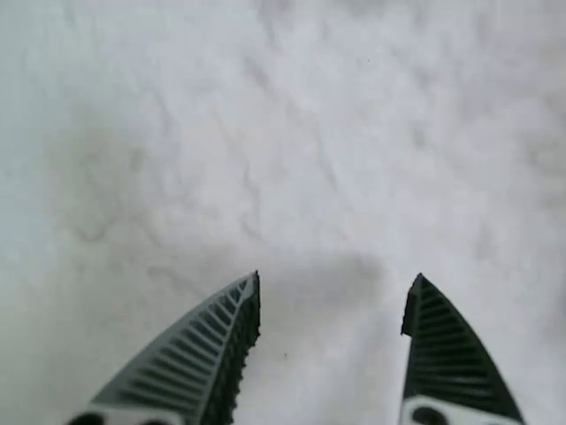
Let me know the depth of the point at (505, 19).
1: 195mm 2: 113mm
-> 2
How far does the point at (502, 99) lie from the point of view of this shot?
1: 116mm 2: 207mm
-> 1
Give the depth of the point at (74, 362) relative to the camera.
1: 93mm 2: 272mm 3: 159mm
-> 3
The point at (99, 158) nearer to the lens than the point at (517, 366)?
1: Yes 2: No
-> 2
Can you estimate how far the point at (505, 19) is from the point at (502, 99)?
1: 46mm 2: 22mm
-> 2
